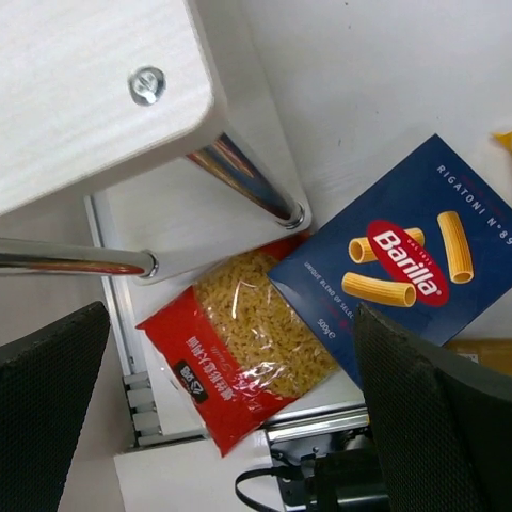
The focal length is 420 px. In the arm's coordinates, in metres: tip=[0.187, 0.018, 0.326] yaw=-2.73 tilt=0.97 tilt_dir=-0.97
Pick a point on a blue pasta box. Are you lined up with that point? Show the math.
Blue pasta box: at (430, 245)
Spot straight below the gripper: (303, 295)
Error right in the image: about 0.103 m
Error up in the image: about 0.043 m
Image right, in the arm's axes = (cos(yaw), sin(yaw)) = (cos(-2.73), sin(-2.73)) = (-0.916, -0.400)
Image up, in the arm's axes = (-sin(yaw), cos(yaw)) = (0.400, -0.916)
Move = error right * image right + error up * image up = 0.103 * (-0.916, -0.400) + 0.043 * (0.400, -0.916) = (-0.077, -0.081) m
Target = tip + move = (0.187, 0.018) + (-0.077, -0.081) = (0.110, -0.063) m
Length of the move = sqrt((-0.077)^2 + (-0.081)^2) = 0.112 m
Lined up (within 0.02 m)? 0.112 >= 0.02, so no
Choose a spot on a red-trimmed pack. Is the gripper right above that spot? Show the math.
Red-trimmed pack: at (236, 346)
Spot straight below the gripper: (303, 295)
Error right in the image: about -0.077 m
Error up in the image: about -0.054 m
Image right, in the arm's axes = (cos(yaw), sin(yaw)) = (cos(-2.73), sin(-2.73)) = (-0.916, -0.400)
Image up, in the arm's axes = (-sin(yaw), cos(yaw)) = (0.400, -0.916)
Move = error right * image right + error up * image up = -0.077 * (-0.916, -0.400) + (-0.054) * (0.400, -0.916) = (0.049, 0.080) m
Target = tip + move = (0.187, 0.018) + (0.049, 0.080) = (0.236, 0.098) m
Length of the move = sqrt(0.049^2 + 0.080^2) = 0.094 m
Lined up (within 0.02 m)? 0.094 >= 0.02, so no
